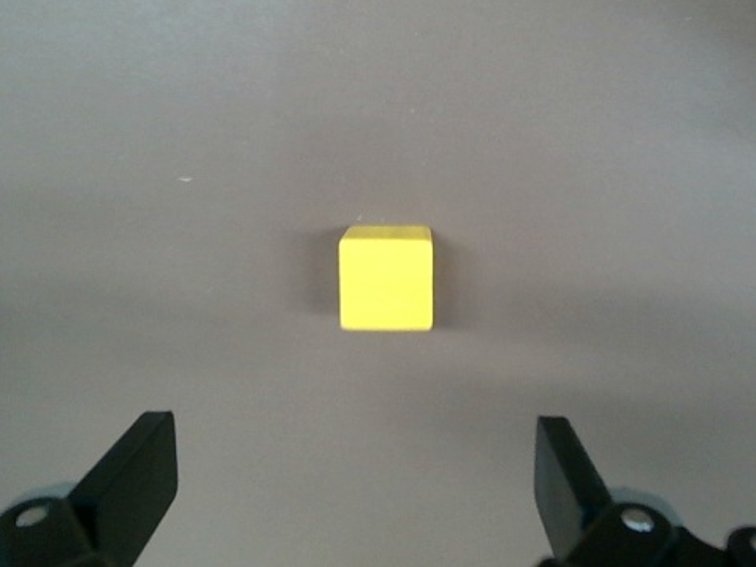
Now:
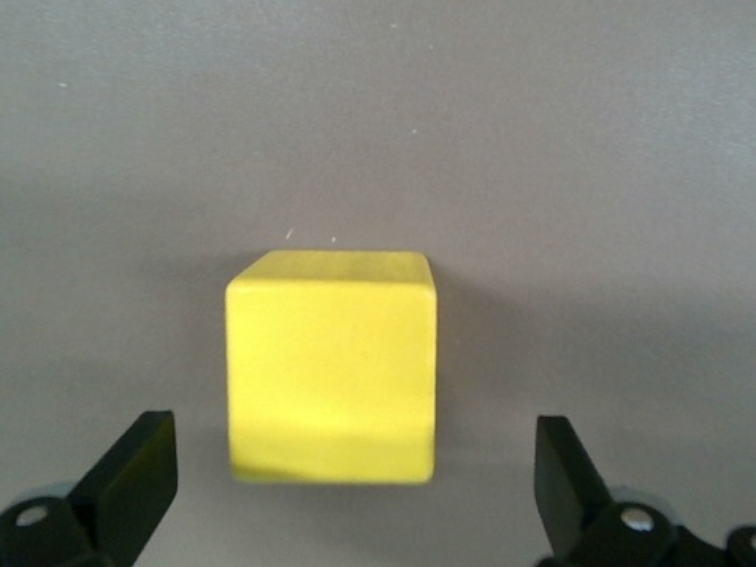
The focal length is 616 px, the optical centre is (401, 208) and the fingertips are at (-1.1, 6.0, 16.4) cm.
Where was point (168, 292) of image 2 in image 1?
[296, 249]
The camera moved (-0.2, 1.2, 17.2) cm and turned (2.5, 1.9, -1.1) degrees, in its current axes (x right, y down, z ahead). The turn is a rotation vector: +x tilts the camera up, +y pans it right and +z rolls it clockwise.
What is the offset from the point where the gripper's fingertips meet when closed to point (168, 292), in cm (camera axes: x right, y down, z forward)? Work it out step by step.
Match in image 1: (296, 249)
Lens distortion: small
Corrected for the turn = (296, 249) rotated by (-2.5, -1.9, 1.1) degrees = (273, 274)
Parallax in x = 273 - 168 = 105 px
Pixels from centre = 273 - 401 = -128 px
Depth = (focal length × move right - pixels from centre × move ahead) / parallax = (616 × (-0.2) - (-128) × 17.2) / 105 = (-123.2 - (-2201.6)) / 105 = 2078.4 / 105 = 19.8 cm
Right of the camera = (x - centre x) × depth / focal length = (168 - 401) × 19.8 / 616 = -7.5 cm
Down from the camera = (y - centre y) × depth / focal length = (292 - 208) × 19.8 / 616 = 2.7 cm
Offset = (right, down, depth) - fingertips = (-7.5, 2.7, 19.8) - (-1.1, 6.0, 16.4) = (-6.4, -3.3, 3.4) cm
Between the fingers? no
